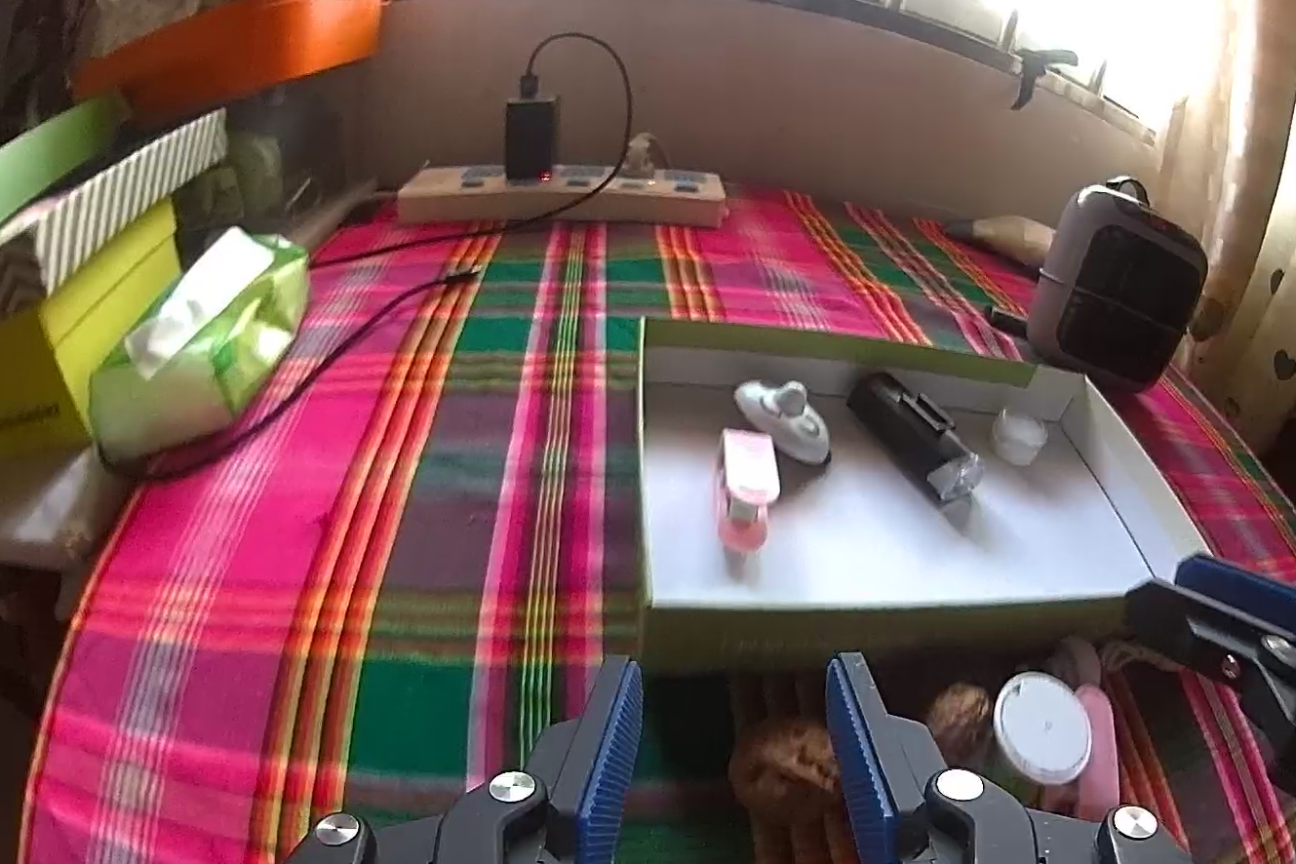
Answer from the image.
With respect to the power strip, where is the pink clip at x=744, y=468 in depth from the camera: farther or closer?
closer
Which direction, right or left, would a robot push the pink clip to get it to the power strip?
left
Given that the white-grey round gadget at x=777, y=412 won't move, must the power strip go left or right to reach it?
right
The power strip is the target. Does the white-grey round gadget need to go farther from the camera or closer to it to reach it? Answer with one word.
farther
